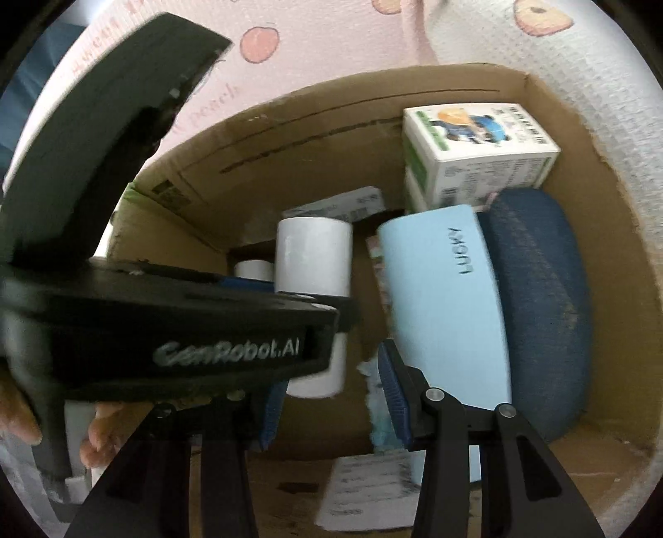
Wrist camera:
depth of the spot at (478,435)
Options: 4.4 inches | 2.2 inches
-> 2.2 inches
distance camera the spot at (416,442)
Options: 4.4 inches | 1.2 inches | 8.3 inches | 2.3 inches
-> 2.3 inches
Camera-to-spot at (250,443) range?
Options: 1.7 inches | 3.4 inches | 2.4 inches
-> 2.4 inches
